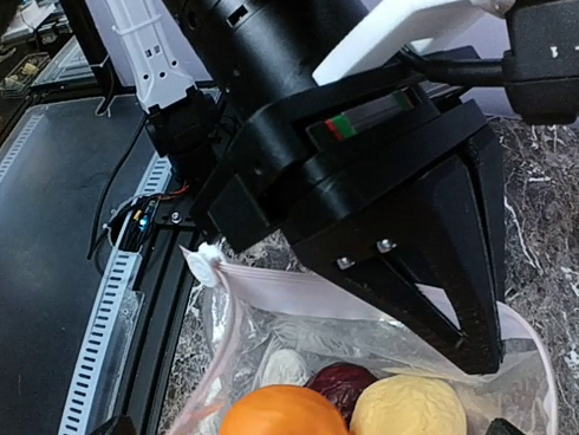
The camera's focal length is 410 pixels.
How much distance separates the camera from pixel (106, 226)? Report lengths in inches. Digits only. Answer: 20.8
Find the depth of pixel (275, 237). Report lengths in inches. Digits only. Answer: 19.6
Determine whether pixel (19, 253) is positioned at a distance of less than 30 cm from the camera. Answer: no
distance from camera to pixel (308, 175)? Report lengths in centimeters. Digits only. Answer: 8.2
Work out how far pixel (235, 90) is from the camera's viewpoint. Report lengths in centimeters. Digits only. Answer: 12.1
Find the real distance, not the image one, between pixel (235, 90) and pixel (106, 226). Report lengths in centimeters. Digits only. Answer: 47.3
